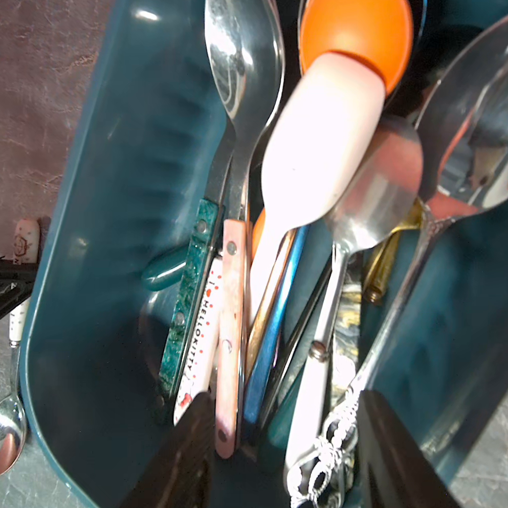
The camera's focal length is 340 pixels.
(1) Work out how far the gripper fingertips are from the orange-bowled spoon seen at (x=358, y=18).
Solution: I estimate 11.8cm.
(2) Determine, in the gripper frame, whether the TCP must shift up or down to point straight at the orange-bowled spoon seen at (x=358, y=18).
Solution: Shift up.
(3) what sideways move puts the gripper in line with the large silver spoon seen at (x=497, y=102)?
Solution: About 6.8cm to the right, I think.
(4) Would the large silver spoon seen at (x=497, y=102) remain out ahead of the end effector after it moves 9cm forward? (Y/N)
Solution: N
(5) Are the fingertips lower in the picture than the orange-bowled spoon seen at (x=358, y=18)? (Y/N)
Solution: Y.
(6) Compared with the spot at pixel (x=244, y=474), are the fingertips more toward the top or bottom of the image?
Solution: The fingertips are closer to the top edge than the spot at pixel (x=244, y=474).
